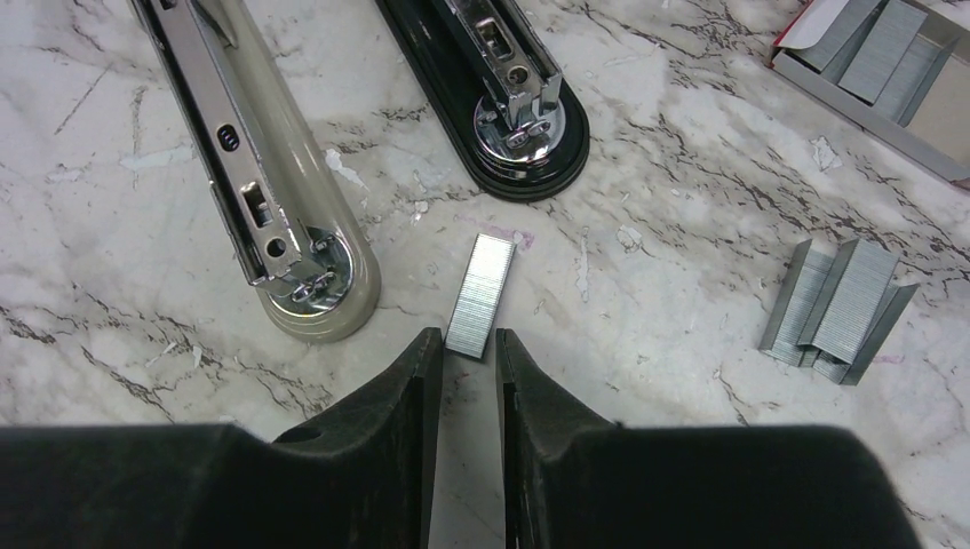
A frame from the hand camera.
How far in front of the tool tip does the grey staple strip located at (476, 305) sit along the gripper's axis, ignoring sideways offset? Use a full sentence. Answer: The grey staple strip located at (476, 305) lies ahead of the gripper tips, along the gripper axis, by 1.0 cm.
